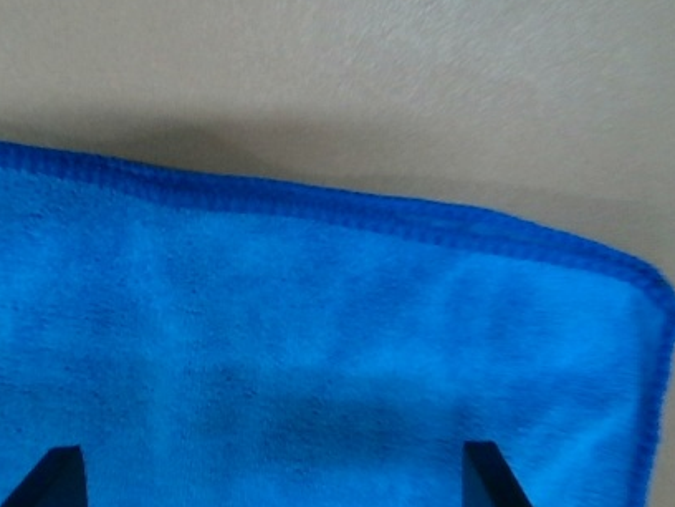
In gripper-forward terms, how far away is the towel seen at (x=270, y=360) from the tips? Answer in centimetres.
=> roughly 2.4 centimeters
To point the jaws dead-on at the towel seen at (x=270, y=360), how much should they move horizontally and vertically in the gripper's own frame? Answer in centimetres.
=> left 0.2 centimeters, up 1.7 centimeters
